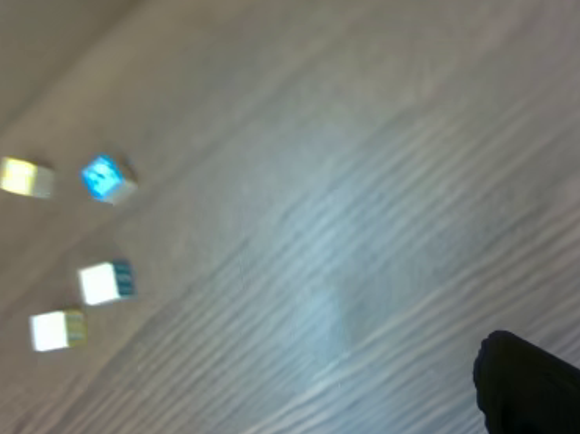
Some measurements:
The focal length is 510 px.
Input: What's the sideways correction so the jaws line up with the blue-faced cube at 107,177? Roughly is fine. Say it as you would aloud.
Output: Left by twelve centimetres.
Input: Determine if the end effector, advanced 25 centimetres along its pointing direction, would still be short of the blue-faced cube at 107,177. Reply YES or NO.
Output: YES.
